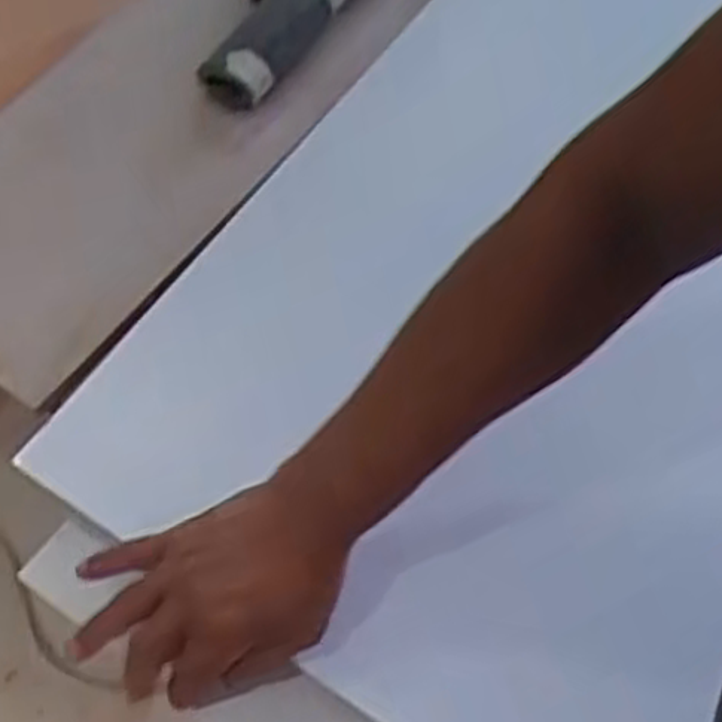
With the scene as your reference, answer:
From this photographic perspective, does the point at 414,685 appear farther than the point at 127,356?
No

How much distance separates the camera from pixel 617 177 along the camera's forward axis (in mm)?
500

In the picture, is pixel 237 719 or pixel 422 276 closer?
pixel 237 719

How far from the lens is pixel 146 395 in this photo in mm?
772

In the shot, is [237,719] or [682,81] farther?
[237,719]

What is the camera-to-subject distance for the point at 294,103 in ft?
2.90

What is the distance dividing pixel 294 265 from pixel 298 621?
344mm

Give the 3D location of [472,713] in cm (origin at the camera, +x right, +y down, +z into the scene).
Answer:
(6.4, 20.1, 61.5)

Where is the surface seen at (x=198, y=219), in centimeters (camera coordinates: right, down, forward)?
(-13.8, -12.0, 92.4)

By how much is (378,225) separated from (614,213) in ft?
1.37

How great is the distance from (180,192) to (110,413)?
0.751 ft

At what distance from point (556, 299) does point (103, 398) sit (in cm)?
33.9

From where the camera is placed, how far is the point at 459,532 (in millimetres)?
649

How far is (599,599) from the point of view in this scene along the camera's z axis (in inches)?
25.58

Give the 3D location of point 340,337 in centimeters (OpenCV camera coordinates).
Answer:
(-1.8, -2.0, 93.0)

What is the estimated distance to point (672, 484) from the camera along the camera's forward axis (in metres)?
0.66

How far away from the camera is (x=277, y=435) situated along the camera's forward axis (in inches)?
35.83

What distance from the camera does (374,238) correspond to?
917 millimetres

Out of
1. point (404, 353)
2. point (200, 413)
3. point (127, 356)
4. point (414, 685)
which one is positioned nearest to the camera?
point (404, 353)

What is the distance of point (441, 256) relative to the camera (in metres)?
0.99

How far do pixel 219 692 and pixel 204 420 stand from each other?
0.27 metres

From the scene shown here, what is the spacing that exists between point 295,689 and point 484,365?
0.23 meters

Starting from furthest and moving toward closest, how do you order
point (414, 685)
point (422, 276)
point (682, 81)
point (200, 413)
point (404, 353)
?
point (422, 276) → point (200, 413) → point (414, 685) → point (404, 353) → point (682, 81)
